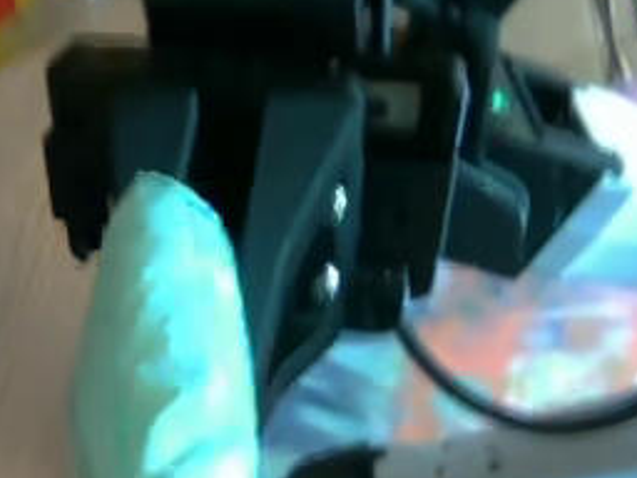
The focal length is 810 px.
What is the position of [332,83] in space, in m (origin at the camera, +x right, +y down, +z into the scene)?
(0.002, -0.033, 0.180)

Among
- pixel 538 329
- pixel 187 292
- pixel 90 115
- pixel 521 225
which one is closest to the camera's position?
pixel 187 292

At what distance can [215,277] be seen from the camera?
0.111 meters

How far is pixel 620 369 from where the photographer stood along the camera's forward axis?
110.9 centimetres

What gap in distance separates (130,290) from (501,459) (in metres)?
0.382

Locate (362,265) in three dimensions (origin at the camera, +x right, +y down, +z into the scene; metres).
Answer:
(0.010, 0.007, 0.207)

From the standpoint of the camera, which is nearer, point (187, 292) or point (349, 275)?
point (187, 292)

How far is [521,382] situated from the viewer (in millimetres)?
1124

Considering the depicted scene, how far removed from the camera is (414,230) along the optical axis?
0.212 meters

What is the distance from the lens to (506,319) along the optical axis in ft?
3.598

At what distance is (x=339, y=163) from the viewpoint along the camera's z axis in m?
0.171

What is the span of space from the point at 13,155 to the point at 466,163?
34.2 centimetres

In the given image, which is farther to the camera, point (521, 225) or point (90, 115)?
point (521, 225)

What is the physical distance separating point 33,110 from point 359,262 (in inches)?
16.11

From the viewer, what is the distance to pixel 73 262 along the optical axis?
1.763 ft

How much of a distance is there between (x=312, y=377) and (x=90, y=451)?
3.481 ft

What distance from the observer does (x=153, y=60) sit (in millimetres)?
187

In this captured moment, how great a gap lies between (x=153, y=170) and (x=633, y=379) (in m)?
1.061

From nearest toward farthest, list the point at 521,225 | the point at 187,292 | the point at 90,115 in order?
the point at 187,292, the point at 90,115, the point at 521,225

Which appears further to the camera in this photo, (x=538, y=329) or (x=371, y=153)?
(x=538, y=329)

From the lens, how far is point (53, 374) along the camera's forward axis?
0.469 meters

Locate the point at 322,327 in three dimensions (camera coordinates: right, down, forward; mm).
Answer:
(0, 20, 184)
